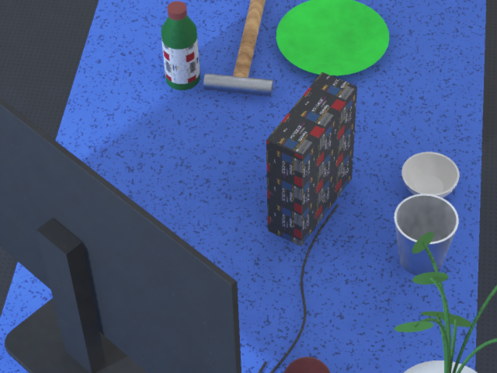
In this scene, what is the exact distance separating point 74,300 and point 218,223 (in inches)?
14.22

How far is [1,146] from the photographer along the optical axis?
1578 mm

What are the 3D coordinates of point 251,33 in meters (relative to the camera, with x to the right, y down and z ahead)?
(0.005, -0.255, 2.164)

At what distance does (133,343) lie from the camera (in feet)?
5.42

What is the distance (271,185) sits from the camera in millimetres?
1841

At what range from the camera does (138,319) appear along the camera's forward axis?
62.49 inches

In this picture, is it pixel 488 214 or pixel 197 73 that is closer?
pixel 197 73

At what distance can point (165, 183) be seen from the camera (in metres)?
1.99

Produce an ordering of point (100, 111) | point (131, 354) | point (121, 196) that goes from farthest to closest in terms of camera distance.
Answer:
point (100, 111) → point (131, 354) → point (121, 196)

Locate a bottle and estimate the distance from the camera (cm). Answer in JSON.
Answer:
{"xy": [180, 48], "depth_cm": 204.5}

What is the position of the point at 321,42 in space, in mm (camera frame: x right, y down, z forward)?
(123, -241, 2176)

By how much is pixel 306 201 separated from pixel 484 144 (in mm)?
1297

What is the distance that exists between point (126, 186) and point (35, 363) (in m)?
0.34

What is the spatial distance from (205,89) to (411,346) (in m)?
0.57

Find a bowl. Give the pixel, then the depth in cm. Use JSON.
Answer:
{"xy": [430, 174], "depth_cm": 198.5}

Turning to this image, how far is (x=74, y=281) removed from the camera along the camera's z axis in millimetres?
1602

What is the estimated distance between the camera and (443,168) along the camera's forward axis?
6.487 feet

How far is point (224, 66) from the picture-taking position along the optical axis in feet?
7.05

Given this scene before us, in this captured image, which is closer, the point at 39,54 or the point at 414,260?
the point at 414,260
